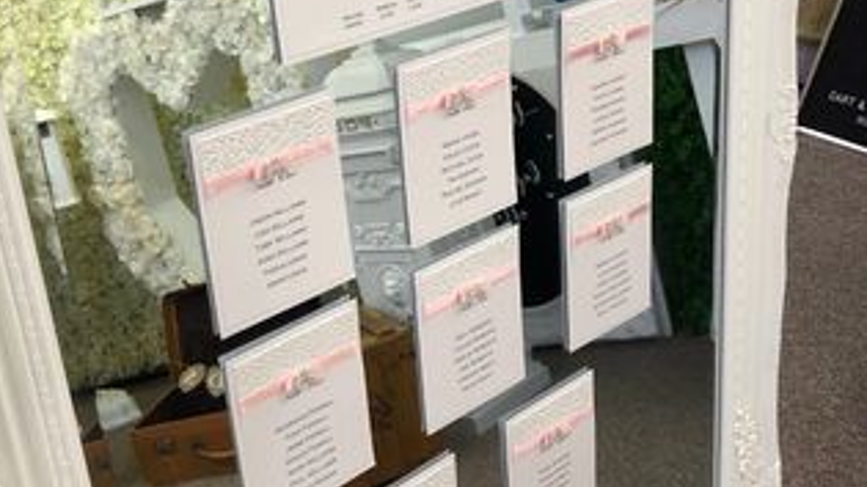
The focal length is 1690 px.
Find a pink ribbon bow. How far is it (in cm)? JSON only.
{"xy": [271, 166], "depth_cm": 117.6}
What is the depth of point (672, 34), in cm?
140.2
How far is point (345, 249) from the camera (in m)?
1.231
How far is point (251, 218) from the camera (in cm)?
117.6
